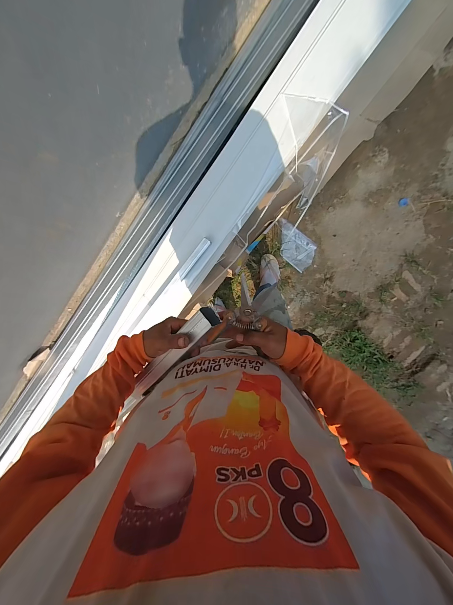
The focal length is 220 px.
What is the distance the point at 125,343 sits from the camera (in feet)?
1.227

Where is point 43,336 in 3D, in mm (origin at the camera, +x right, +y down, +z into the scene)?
(-790, 145, 966)

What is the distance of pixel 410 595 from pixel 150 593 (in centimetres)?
15.7

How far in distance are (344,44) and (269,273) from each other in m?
0.830

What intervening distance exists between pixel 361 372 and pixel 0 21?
167.0 cm

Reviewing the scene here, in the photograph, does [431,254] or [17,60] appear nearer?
[17,60]

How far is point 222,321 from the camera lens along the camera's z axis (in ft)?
1.189

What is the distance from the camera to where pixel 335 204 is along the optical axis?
44.24 inches

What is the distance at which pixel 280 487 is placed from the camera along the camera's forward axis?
184mm

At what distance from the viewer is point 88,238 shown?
2.634 ft

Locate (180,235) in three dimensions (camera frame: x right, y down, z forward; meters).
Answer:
(-0.182, -0.265, 0.886)

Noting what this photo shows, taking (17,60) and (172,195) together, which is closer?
(17,60)

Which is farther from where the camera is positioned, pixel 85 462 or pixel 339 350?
pixel 339 350

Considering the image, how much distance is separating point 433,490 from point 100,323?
1.095 meters

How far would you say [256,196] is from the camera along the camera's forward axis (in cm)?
84.6

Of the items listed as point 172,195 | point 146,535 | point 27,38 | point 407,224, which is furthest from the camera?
point 407,224

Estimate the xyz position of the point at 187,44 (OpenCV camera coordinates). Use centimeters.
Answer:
(-11.2, -74.5, 64.7)

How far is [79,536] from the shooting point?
0.166 meters

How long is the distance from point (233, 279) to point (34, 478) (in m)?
1.032

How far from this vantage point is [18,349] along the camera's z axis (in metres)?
0.885

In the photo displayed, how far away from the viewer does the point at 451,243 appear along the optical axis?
110.5cm

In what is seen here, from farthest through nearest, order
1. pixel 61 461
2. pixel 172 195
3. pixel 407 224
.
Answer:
pixel 407 224, pixel 172 195, pixel 61 461

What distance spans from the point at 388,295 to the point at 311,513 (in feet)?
4.104
